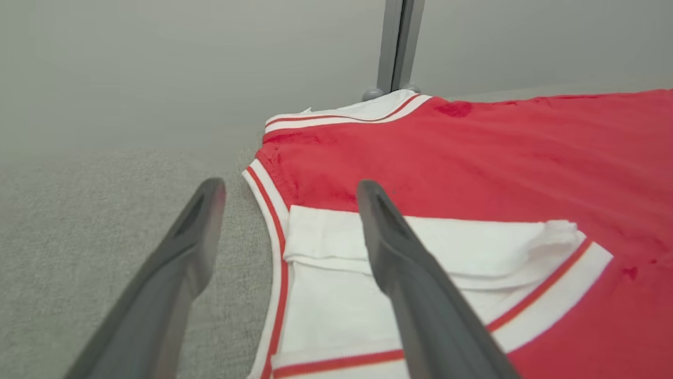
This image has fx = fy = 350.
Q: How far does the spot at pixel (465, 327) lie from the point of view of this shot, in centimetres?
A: approximately 6.7 cm
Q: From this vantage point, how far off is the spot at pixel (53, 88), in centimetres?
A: approximately 47.1 cm
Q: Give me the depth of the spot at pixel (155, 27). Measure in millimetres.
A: approximately 460 mm
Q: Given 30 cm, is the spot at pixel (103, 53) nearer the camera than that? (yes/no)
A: no
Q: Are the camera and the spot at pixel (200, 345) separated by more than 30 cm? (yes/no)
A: no
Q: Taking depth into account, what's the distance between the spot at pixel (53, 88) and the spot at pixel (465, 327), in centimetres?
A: approximately 63.5 cm
